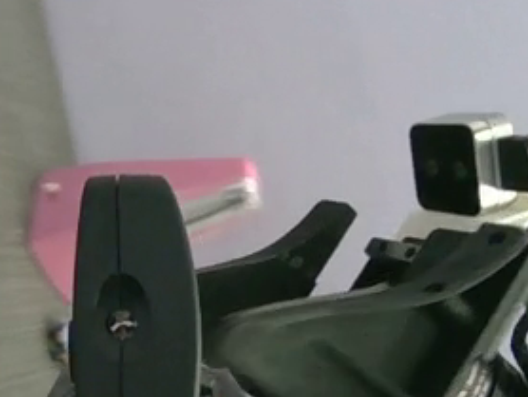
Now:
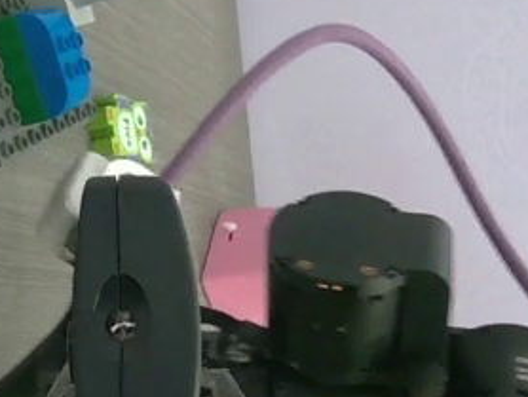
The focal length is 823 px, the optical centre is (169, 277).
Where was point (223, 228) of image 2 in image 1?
[43, 190]
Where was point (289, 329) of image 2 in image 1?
moved
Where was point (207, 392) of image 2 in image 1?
on the gripper
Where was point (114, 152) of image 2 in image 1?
out of view
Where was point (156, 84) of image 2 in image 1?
out of view
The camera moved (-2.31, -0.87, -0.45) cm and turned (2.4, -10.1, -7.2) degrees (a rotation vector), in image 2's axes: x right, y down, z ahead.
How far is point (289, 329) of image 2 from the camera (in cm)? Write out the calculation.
In image 1: it moved, so can't triangulate
Depth by eye ≈ 30.9 cm
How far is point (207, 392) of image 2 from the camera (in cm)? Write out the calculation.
In image 1: it moves with the camera, so can't triangulate
Depth by eye ≈ 12.3 cm
